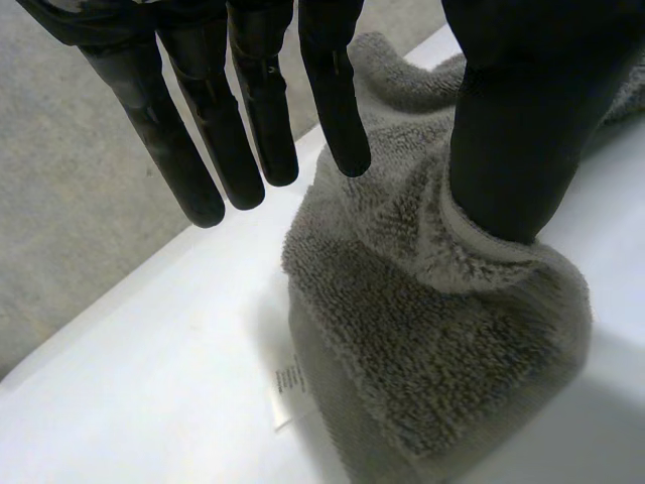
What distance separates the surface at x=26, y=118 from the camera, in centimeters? Its depth is about 52.6 centimeters.
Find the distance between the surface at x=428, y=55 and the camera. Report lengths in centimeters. About 62.9 centimeters.
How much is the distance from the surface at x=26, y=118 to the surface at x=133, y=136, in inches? Estimated: 5.1 inches.
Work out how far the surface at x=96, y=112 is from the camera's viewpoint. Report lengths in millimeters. Close to 554 millimeters.
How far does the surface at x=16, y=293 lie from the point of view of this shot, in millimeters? Close to 565 millimeters.
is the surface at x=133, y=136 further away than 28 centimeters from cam Yes.
